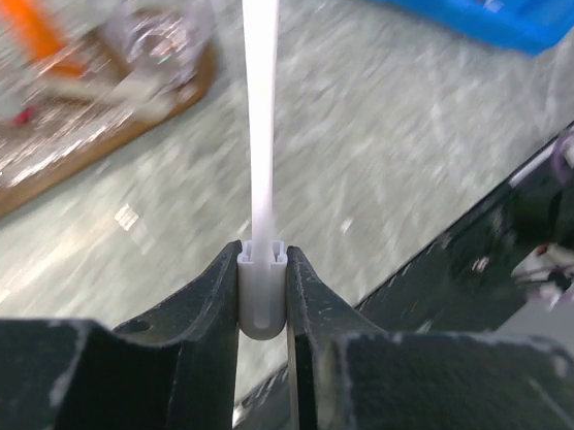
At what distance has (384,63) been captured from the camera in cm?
44.7

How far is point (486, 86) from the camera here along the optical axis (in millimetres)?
478

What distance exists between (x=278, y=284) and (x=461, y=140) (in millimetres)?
430

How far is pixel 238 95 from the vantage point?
40.5cm

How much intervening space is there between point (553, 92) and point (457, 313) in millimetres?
308

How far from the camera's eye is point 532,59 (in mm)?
498

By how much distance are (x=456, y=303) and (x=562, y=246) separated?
0.119m

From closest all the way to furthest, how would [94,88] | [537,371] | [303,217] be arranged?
1. [537,371]
2. [94,88]
3. [303,217]

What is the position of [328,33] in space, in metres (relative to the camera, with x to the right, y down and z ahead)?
(0.045, -0.197, 0.433)

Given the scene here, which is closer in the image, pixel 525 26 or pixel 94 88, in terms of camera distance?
pixel 94 88

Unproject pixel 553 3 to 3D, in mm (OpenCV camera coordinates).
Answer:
(286, -227, 425)

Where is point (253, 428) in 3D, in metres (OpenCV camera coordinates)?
(-0.007, 0.045, 0.085)

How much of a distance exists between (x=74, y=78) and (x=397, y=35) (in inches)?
13.55

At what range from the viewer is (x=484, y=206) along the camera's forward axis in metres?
0.463

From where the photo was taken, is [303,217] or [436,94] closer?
[303,217]

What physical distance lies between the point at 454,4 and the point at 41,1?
402mm

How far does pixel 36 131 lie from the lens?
0.265 m

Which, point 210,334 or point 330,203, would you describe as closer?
point 210,334

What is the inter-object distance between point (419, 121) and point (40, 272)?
41.1 cm

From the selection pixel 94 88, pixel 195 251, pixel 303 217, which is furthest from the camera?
pixel 303 217

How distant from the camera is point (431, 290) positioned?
1.447 feet

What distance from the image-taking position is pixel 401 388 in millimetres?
31

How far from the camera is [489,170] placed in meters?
0.472
